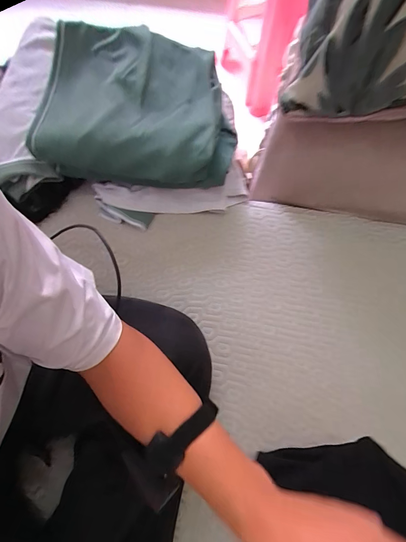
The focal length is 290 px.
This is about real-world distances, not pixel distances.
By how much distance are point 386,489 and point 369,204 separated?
46.8 cm

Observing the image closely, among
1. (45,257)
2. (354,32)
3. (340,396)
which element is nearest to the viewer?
(45,257)

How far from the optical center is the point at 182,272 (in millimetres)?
533

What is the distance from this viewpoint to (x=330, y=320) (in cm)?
50.7

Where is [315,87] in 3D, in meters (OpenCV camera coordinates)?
(0.163, -0.264, 0.416)

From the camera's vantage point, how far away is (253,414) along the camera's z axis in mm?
465

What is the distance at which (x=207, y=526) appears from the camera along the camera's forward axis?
42.4cm

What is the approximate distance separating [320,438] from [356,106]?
50.8cm

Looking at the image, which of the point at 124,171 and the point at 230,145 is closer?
the point at 124,171

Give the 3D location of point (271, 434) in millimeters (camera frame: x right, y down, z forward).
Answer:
(108, 258, 456)

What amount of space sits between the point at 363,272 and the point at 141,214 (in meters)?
0.433

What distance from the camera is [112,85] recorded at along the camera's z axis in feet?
1.620

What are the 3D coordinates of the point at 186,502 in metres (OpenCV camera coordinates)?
(-0.025, 0.354, 0.440)

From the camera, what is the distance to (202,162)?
1.616 feet

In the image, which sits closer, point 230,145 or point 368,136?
point 368,136

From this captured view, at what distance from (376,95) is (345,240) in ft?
0.805

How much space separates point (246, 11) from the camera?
139.9cm

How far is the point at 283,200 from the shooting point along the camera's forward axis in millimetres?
627

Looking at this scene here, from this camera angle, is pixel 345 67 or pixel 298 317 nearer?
pixel 345 67

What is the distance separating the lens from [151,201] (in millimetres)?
566

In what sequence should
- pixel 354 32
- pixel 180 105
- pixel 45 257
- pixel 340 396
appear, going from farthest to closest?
1. pixel 180 105
2. pixel 340 396
3. pixel 354 32
4. pixel 45 257

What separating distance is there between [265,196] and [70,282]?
486 millimetres

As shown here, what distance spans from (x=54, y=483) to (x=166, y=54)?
30.12 inches
